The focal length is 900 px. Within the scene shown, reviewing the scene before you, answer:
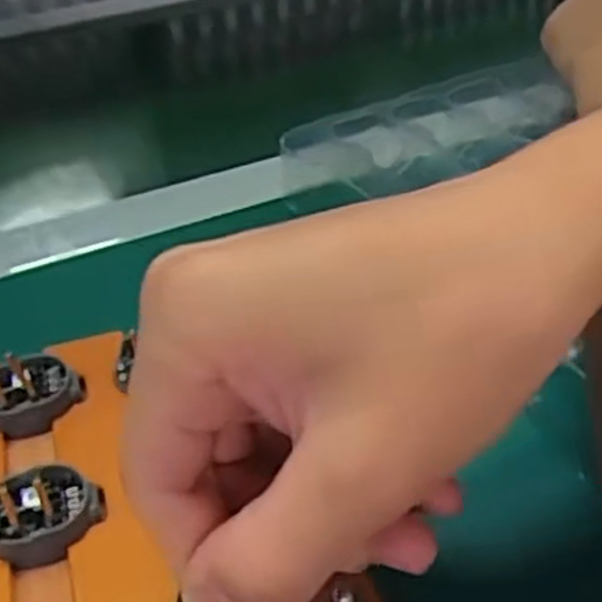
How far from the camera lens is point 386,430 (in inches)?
6.25

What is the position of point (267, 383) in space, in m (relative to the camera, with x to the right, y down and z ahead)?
(-0.006, 0.015, 0.166)

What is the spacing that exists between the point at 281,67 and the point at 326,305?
1136mm

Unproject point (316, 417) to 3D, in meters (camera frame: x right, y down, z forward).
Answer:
(0.003, 0.021, 0.160)

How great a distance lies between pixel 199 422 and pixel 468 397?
0.051 m

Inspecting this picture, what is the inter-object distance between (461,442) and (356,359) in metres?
0.025

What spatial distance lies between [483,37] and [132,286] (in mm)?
1194

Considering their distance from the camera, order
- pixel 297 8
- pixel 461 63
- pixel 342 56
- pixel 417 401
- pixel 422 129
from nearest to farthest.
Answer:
pixel 417 401 < pixel 422 129 < pixel 297 8 < pixel 342 56 < pixel 461 63

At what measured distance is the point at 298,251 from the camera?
16.9cm

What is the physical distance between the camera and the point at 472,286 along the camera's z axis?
0.522ft

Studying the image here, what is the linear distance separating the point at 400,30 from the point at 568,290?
3.874ft

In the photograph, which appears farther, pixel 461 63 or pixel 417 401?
pixel 461 63

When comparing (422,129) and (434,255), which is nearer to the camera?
(434,255)

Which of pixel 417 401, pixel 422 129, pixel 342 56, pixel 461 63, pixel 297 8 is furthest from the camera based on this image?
pixel 461 63

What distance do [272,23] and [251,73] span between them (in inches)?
4.90

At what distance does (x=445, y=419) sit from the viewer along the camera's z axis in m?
0.159

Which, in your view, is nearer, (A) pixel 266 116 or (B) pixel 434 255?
(B) pixel 434 255

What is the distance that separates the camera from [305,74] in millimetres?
1309

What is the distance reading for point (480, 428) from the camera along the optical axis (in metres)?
0.162

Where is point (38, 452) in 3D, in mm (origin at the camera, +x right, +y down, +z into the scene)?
(-77, 45, 268)

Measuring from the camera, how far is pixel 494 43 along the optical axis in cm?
148.8

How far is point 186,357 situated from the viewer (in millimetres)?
165

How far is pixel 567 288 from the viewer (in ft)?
0.531
